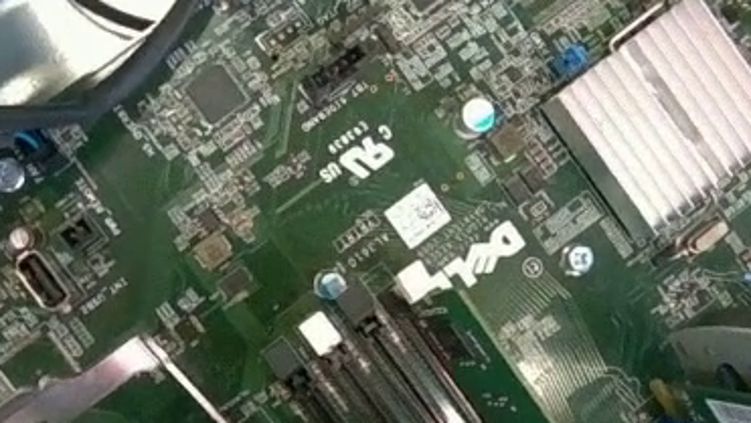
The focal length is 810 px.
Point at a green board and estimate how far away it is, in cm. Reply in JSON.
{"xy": [223, 191], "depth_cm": 19.4}
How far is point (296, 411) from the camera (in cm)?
19.6
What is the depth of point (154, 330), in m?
0.193
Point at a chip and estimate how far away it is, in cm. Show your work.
Position in the image: (213, 90)
Edges: (199, 70), (228, 114)
Size in pixels = √((228 - 199)² + (114 - 70)²) = 53 px
Real size ≈ 1.3 cm
Depth = focal length · real size / size in pixels = 810 · 1.3 / 53 = 19.9 cm
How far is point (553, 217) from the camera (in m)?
0.202
